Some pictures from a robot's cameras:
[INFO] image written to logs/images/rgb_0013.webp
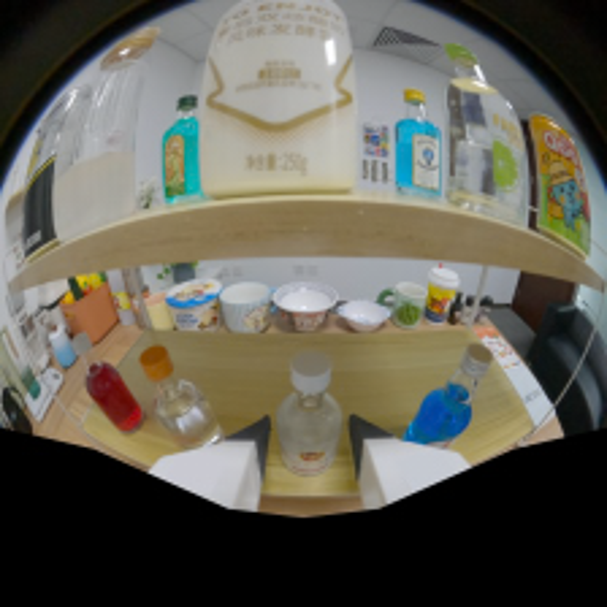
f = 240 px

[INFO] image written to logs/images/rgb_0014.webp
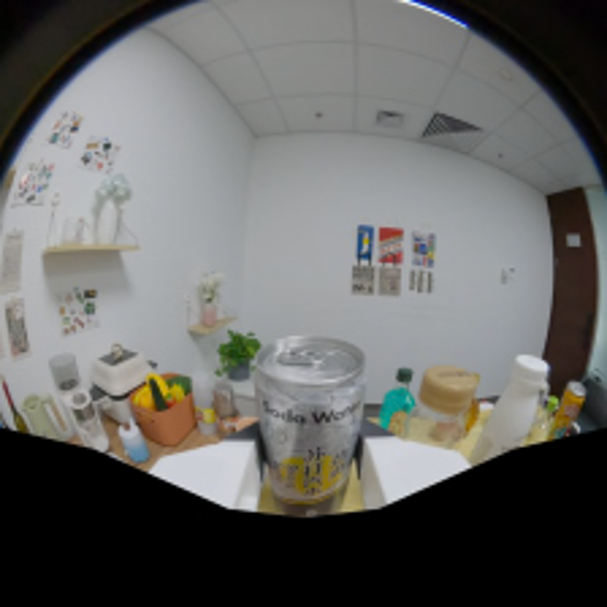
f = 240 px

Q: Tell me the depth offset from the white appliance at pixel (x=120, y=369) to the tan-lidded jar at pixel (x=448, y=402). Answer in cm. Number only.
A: -42.9
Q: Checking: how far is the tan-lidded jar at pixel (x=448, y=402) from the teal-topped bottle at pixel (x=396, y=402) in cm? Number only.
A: 12.8
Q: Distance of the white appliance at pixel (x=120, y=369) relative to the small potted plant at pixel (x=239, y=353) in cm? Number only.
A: 81.9
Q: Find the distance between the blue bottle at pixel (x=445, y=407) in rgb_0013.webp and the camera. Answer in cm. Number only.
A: 11.4
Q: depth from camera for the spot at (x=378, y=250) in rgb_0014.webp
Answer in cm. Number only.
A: 181.3
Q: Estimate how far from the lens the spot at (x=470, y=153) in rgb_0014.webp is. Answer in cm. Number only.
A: 145.5
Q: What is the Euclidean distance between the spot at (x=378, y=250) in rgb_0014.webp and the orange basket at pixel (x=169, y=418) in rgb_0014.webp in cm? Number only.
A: 178.3
